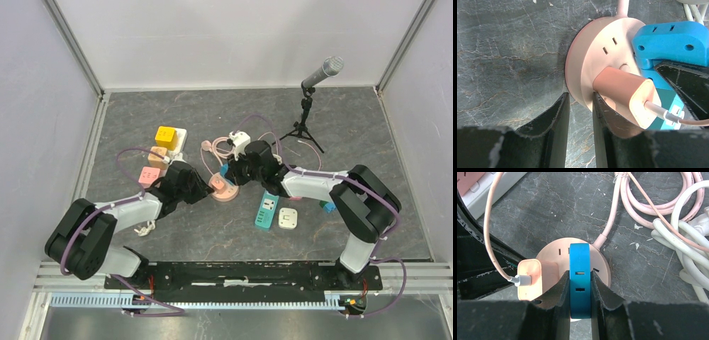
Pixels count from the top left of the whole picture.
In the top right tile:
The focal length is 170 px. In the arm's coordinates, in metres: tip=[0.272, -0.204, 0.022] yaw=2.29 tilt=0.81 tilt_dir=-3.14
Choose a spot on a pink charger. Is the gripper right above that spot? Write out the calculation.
Pink charger: at (624, 89)
Where the gripper would land: (580, 96)
Offset right in the image: about 0.013 m
Offset up in the image: about 0.016 m
Image right, in the arm's axes = (cos(yaw), sin(yaw)) = (cos(2.29), sin(2.29)) = (-0.659, 0.752)
Image up, in the arm's axes = (-sin(yaw), cos(yaw)) = (-0.752, -0.659)
Move = offset right * image right + offset up * image up = 0.013 * (-0.659, 0.752) + 0.016 * (-0.752, -0.659) = (-0.021, -0.001) m
Goal = tip + move = (0.272, -0.204) + (-0.021, -0.001) = (0.251, -0.205) m
Distance to move = sqrt((-0.021)^2 + (-0.001)^2) = 0.021 m
Lined up (within 0.02 m)? 0.021 >= 0.02, so no
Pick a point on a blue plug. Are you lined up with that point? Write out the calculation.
Blue plug: at (671, 40)
Where the gripper would land: (580, 96)
Offset right in the image: about 0.050 m
Offset up in the image: about 0.049 m
Image right, in the arm's axes = (cos(yaw), sin(yaw)) = (cos(2.29), sin(2.29)) = (-0.659, 0.752)
Image up, in the arm's axes = (-sin(yaw), cos(yaw)) = (-0.752, -0.659)
Move = offset right * image right + offset up * image up = 0.050 * (-0.659, 0.752) + 0.049 * (-0.752, -0.659) = (-0.070, 0.005) m
Goal = tip + move = (0.272, -0.204) + (-0.070, 0.005) = (0.202, -0.199) m
Distance to move = sqrt((-0.070)^2 + 0.005^2) = 0.070 m
Lined up (within 0.02 m)? 0.070 >= 0.02, so no
